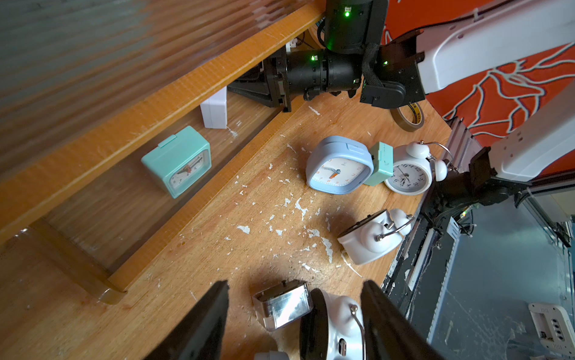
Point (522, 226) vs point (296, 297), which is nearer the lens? That's point (296, 297).
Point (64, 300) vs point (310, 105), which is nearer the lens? That's point (64, 300).
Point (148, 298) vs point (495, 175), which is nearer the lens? That's point (148, 298).
